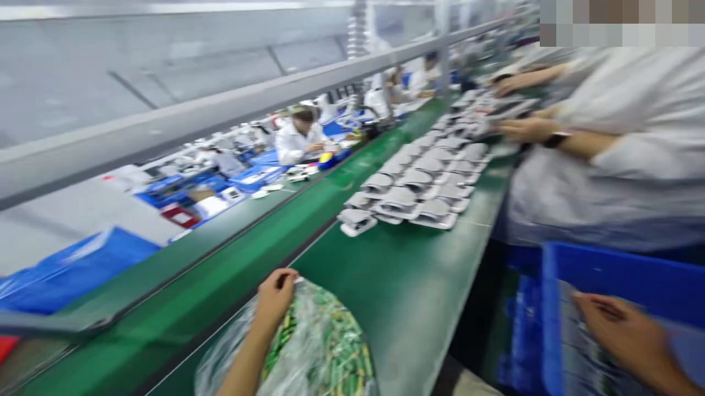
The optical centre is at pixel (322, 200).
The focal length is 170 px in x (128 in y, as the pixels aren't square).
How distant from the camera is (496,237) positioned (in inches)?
29.00

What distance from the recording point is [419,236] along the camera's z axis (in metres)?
0.465

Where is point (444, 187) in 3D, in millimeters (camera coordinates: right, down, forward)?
(310, -44, 441)

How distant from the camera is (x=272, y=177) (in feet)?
4.627

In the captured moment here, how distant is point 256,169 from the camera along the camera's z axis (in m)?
2.028

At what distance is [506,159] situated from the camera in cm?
59.6

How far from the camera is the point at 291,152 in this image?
136.6 centimetres

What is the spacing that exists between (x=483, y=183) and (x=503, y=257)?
647 mm

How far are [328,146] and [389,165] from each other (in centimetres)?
64.5

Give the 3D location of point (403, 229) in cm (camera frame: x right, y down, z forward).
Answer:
(21.9, 10.4, 47.1)

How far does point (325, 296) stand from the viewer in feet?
1.192

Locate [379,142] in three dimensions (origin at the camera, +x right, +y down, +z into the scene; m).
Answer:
(0.433, -0.591, 1.327)

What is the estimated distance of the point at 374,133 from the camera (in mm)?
1314

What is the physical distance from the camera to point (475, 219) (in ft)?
1.342
